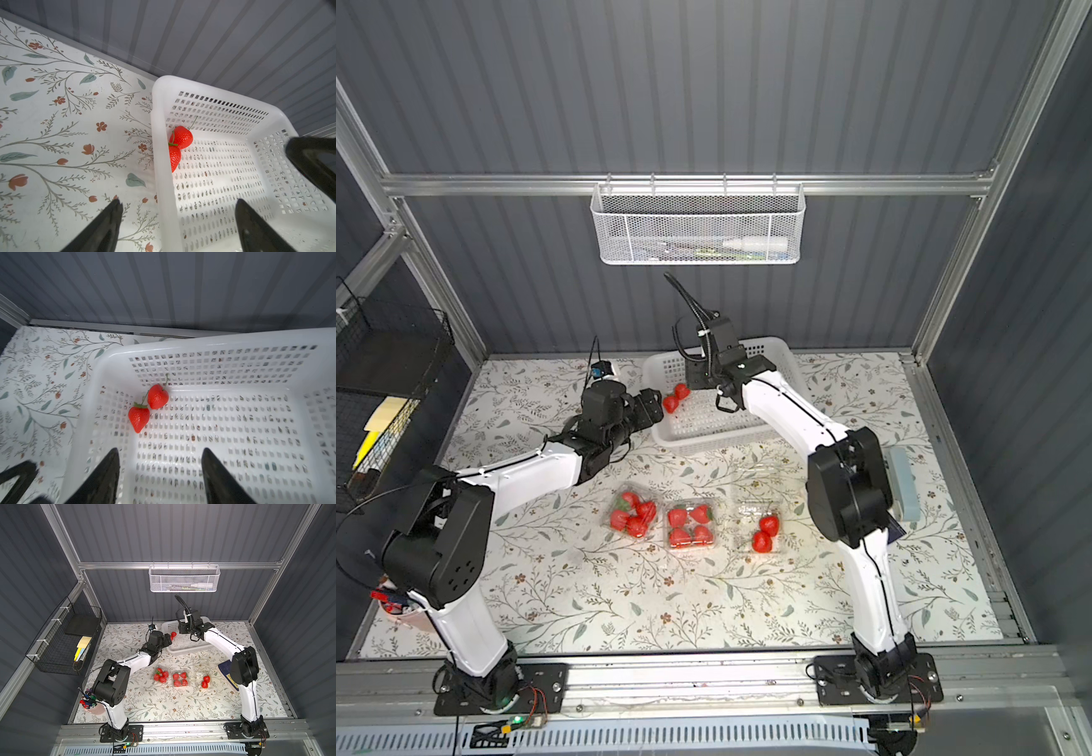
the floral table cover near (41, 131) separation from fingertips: 8 in
